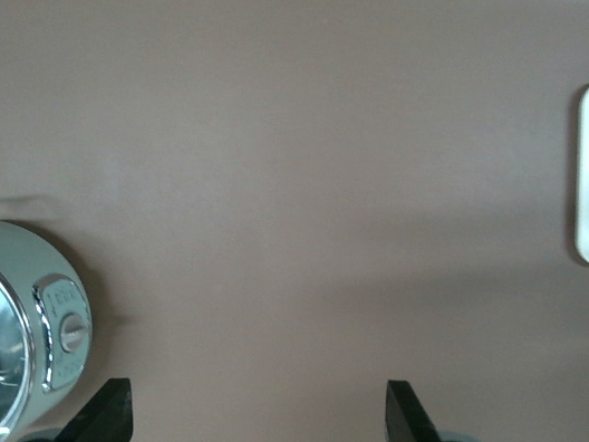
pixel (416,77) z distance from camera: 0.522 m.
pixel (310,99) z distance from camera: 0.523 m.
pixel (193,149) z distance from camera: 0.524 m.
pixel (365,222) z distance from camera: 0.527 m.
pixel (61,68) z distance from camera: 0.521 m.
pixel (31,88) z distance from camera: 0.522 m.
